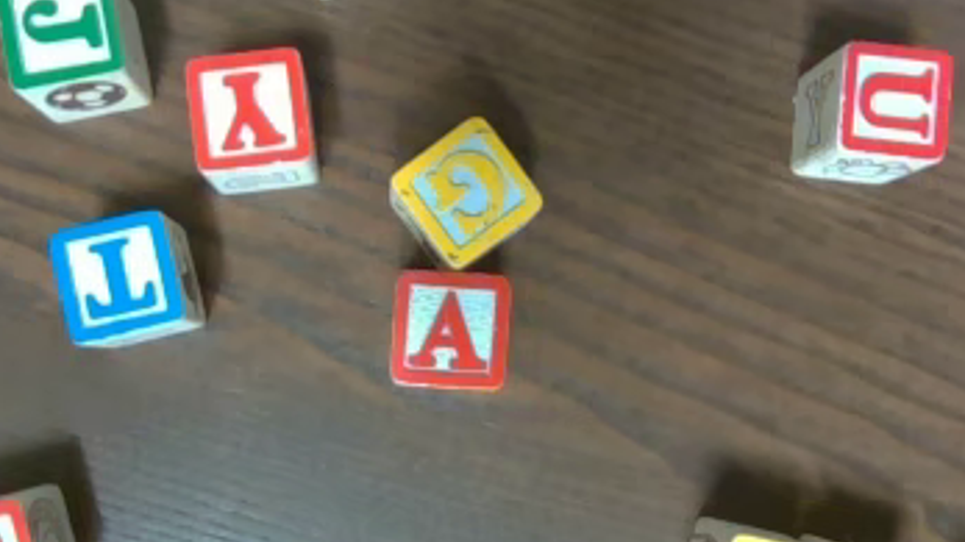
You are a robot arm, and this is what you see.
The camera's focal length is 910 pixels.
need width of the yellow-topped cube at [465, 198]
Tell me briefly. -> Somewhere near 3.2 cm.
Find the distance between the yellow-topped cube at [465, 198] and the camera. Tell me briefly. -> About 23.7 cm.
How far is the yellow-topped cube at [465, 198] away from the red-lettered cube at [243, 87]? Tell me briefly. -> Looks like 6.5 cm.
